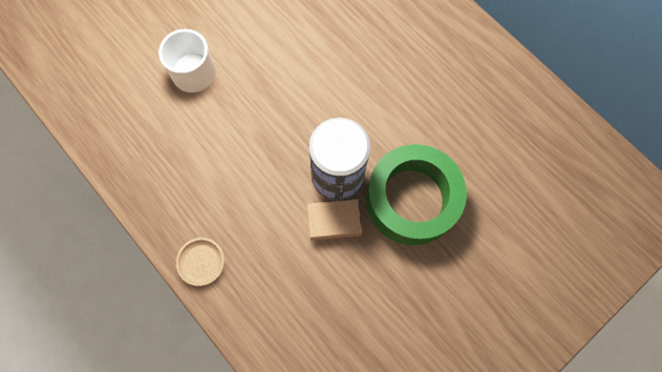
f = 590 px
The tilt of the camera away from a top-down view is 15 deg.
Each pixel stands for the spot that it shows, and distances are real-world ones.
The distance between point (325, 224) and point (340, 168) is 10.9 cm.
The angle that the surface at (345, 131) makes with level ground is 0 deg.
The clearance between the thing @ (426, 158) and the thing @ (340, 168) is 0.8 cm.
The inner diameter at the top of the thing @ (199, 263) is 5.2 cm.
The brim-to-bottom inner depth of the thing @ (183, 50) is 5.9 cm.
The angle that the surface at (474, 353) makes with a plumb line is 90 deg.
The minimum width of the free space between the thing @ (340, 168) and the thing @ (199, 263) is 13.7 cm.
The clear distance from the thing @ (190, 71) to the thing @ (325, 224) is 21.3 cm.
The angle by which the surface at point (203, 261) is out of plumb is 90 deg.
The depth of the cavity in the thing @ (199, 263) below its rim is 0.7 cm.
